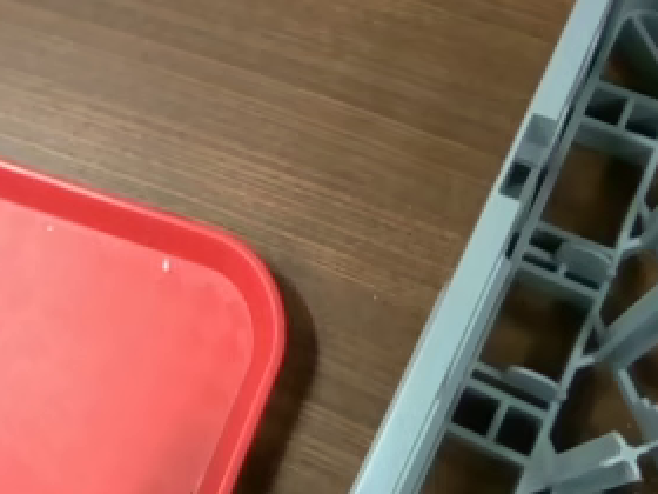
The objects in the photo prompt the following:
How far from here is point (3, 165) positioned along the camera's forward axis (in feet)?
1.127

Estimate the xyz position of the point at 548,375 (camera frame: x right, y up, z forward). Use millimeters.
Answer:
(87, -51, 304)

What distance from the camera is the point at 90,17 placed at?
390mm

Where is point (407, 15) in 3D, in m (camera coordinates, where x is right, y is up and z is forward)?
(0.037, 0.111, 0.377)

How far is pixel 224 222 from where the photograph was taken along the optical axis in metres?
0.343

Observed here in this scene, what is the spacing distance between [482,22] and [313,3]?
3.24 inches

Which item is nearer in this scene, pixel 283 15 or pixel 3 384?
pixel 3 384

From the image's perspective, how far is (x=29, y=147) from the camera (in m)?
0.363

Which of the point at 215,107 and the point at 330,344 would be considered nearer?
the point at 330,344

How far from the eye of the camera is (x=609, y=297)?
31.2 cm

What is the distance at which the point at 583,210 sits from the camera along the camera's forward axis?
1.078 ft

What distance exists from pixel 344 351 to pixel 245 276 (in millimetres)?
52

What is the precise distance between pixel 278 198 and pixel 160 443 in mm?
119

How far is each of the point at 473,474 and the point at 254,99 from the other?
0.641ft

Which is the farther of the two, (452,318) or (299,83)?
(299,83)

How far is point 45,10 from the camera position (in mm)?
394

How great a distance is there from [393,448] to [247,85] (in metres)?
0.218

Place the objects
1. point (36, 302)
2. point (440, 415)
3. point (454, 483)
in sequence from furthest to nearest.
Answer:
1. point (36, 302)
2. point (454, 483)
3. point (440, 415)

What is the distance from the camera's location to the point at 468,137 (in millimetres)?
351

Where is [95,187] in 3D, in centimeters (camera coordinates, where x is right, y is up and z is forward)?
(-10.9, 2.8, 35.3)

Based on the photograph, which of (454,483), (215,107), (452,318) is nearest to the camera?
(452,318)

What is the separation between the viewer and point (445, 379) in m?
0.210

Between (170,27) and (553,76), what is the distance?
0.700ft
